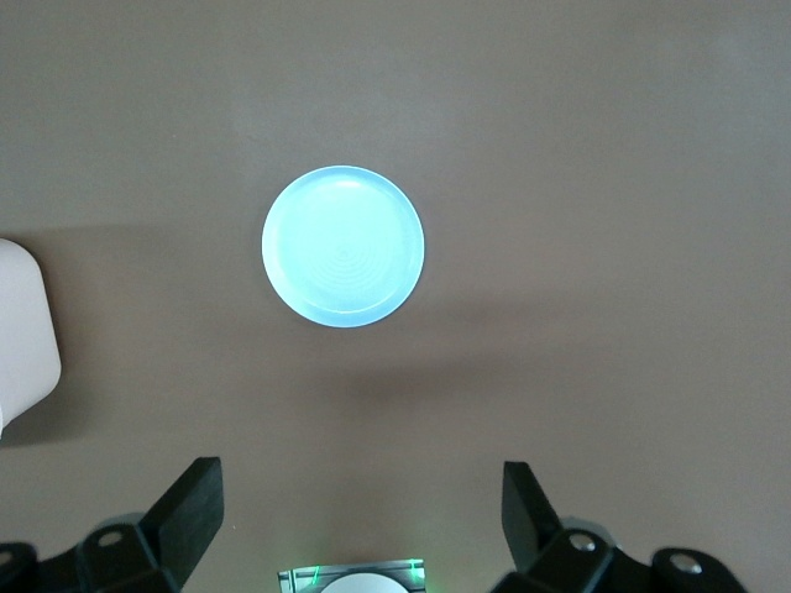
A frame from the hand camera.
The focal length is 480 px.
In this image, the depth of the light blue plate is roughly 559 millimetres.
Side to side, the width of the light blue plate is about 184 millimetres.
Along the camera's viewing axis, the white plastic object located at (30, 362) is 506 millimetres out.
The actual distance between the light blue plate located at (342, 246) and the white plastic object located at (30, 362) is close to 357 millimetres.
